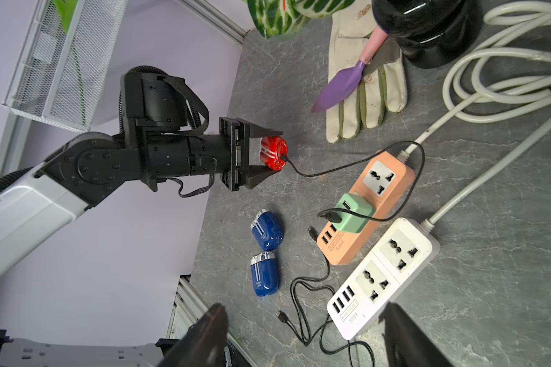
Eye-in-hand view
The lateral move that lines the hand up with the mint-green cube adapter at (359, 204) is 0.064 m to the right.
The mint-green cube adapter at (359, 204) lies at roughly 0.270 m from the camera.
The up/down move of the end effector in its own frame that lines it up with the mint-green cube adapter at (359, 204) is 0.052 m down.
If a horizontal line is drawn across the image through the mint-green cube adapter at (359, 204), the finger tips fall below it.
